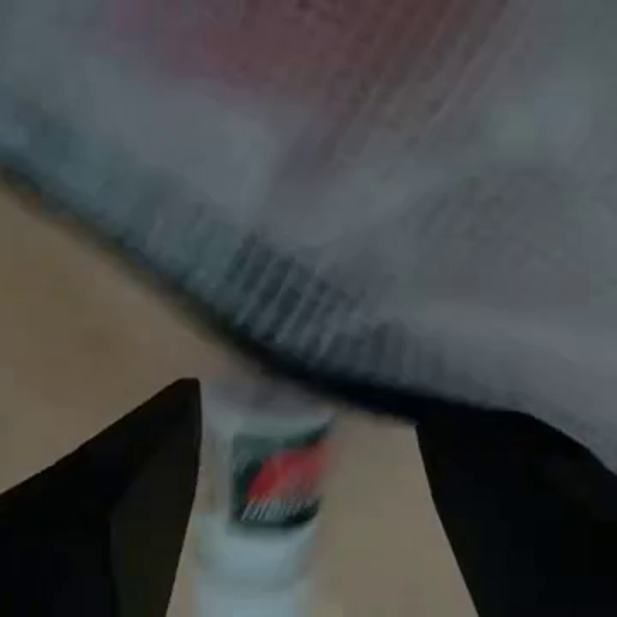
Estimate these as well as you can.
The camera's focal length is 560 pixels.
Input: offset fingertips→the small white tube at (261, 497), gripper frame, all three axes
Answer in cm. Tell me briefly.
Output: 1 centimetre to the left, 4 centimetres down and 2 centimetres forward in the hand's frame.
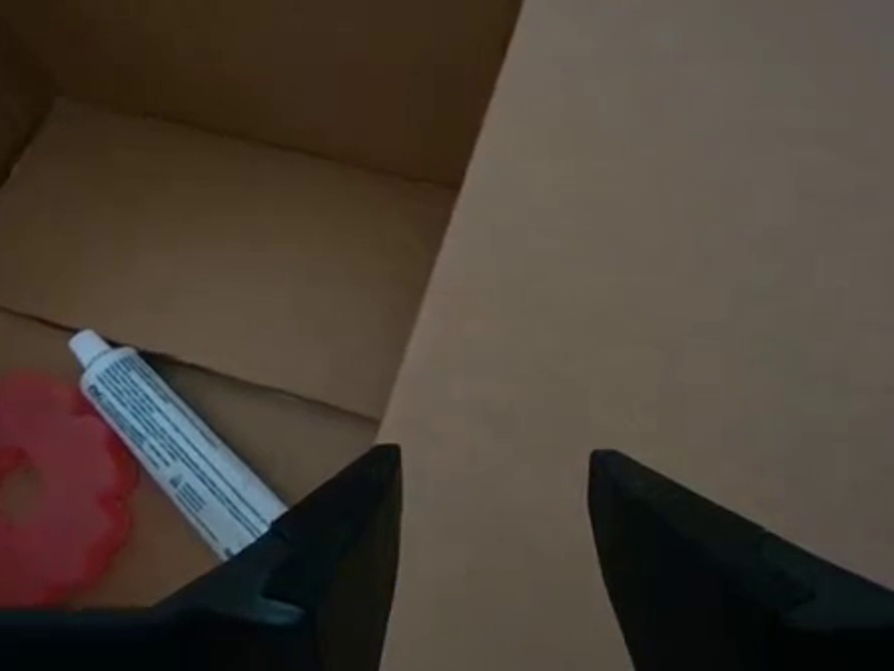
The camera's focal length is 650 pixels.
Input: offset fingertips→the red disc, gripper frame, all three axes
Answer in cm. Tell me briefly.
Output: 23 centimetres to the left, 11 centimetres down and 19 centimetres forward in the hand's frame.
